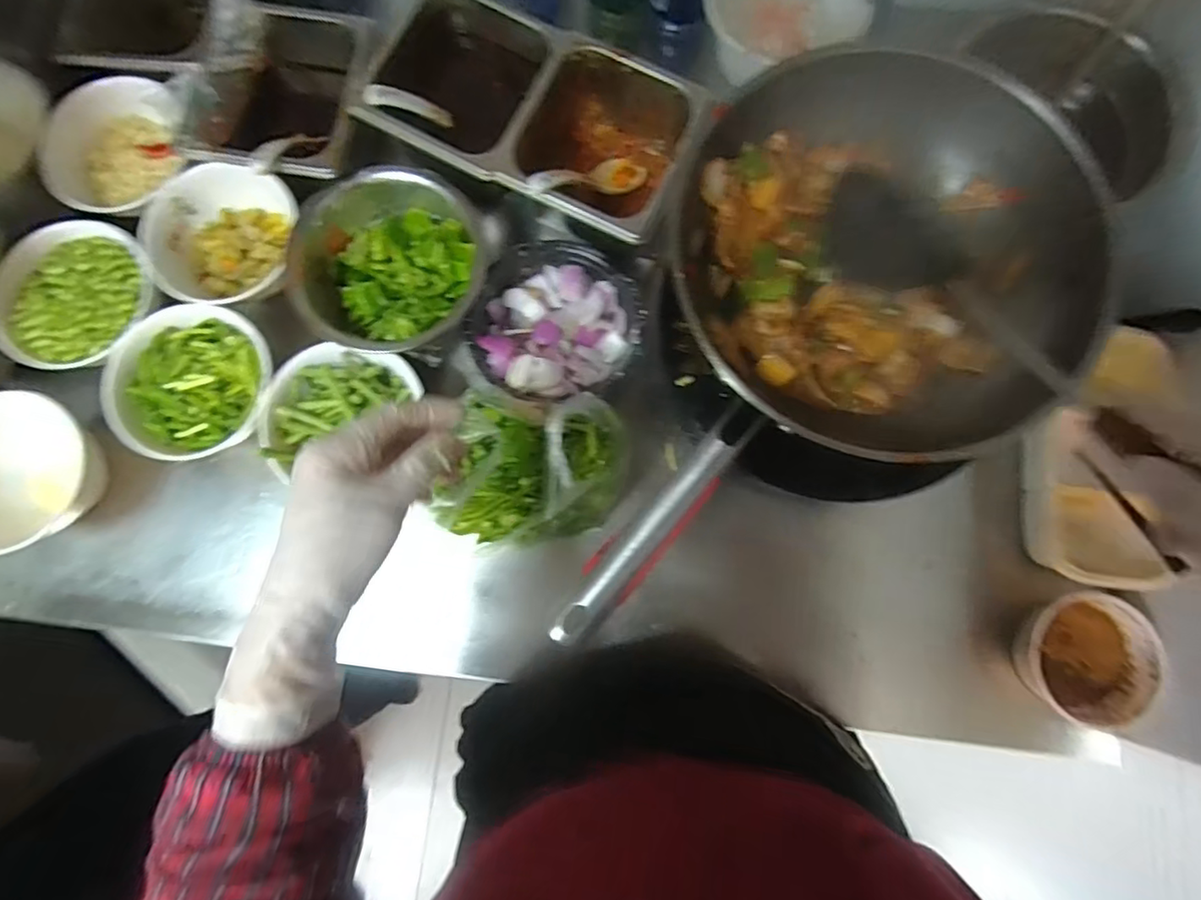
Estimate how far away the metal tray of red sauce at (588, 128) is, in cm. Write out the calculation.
Opposite edges: (636, 57), (563, 214)
Physical size: about 17.4 cm
Apparent size = sqrt((636 - 563)^2 + (214 - 57)^2) = 173 px
Focal length: about 590 px
Distance = focal length * physical size / apparent size = 590 * 17.4 / 173 = 59.3 cm
